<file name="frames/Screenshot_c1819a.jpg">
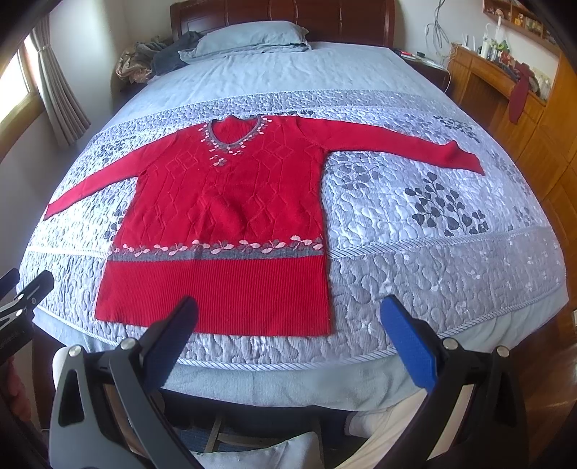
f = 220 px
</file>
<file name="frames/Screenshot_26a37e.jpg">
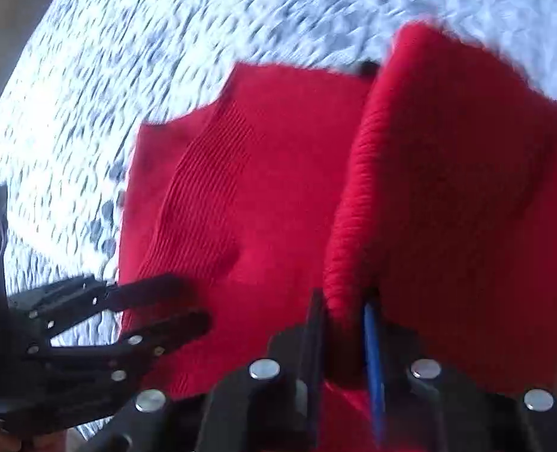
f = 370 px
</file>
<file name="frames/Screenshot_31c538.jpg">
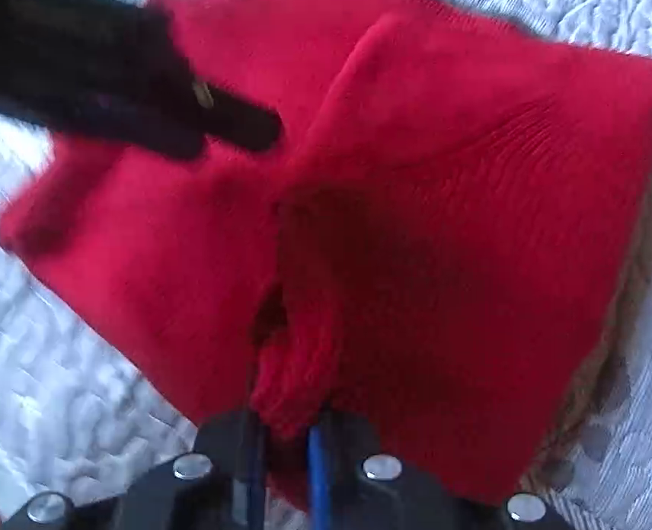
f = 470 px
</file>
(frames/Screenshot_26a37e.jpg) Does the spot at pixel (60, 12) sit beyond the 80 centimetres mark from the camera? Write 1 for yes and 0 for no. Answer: 0
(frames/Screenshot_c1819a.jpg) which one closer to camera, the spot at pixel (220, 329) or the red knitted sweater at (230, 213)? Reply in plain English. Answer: The spot at pixel (220, 329) is closer to the camera.
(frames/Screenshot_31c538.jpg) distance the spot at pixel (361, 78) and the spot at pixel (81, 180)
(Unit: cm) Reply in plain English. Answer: approx 16.2 centimetres
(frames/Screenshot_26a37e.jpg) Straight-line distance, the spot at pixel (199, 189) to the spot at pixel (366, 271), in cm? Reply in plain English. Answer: Just about 18.2 centimetres.
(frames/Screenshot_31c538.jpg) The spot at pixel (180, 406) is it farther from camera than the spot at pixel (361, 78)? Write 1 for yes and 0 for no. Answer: 0
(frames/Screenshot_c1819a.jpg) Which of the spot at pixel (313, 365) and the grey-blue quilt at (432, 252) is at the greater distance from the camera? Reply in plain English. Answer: The grey-blue quilt at (432, 252), it's more distant.
